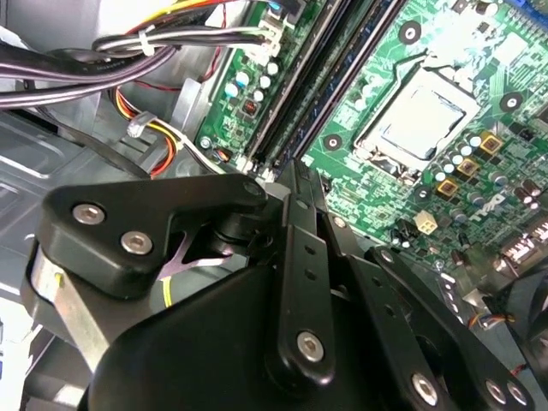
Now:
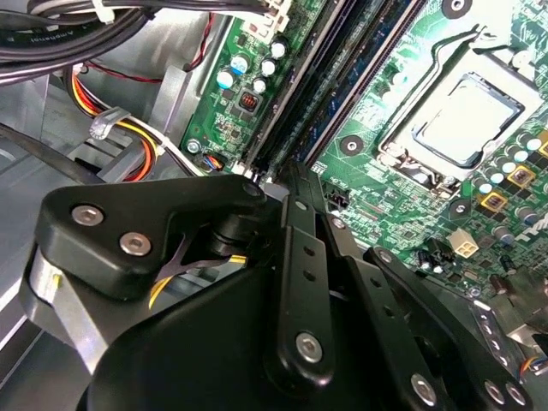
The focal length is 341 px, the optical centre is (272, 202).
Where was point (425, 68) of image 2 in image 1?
[388, 82]
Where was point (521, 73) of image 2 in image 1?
[461, 86]
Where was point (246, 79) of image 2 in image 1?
[248, 89]
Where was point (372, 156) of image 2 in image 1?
[349, 150]
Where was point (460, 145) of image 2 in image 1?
[418, 141]
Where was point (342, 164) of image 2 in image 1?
[325, 157]
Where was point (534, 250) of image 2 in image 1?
[485, 228]
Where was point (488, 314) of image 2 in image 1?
[453, 285]
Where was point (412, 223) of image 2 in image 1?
[384, 206]
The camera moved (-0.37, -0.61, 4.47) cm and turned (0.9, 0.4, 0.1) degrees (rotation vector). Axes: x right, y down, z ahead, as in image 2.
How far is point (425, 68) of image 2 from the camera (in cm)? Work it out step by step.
In image 1: (388, 82)
Lens distortion: small
With the camera's turn undone = (388, 82) rotated by (-0.9, -0.4, -0.1) degrees = (385, 88)
Shift in x = 385 - 425 = -40 px
Pixels from centre = 385 - 272 = 113 px
Depth = (focal length * move right - pixels from centre * move ahead) / shift = (341 * (-0.37) - 113 * 4.47) / (-40) = (-126.17 - 505.11) / (-40) = -631.28 / (-40) = 15.8 cm
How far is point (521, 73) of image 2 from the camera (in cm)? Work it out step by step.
In image 1: (461, 86)
Lens distortion: small
With the camera's turn undone = (461, 86) rotated by (-0.9, -0.4, -0.1) degrees = (457, 92)
Shift in x = 457 - 521 = -64 px
Pixels from centre = 457 - 272 = 185 px
Depth = (focal length * move right - pixels from centre * move ahead) / shift = (341 * (-0.37) - 185 * 4.47) / (-64) = (-126.17 - 826.95) / (-64) = -953.12 / (-64) = 14.9 cm
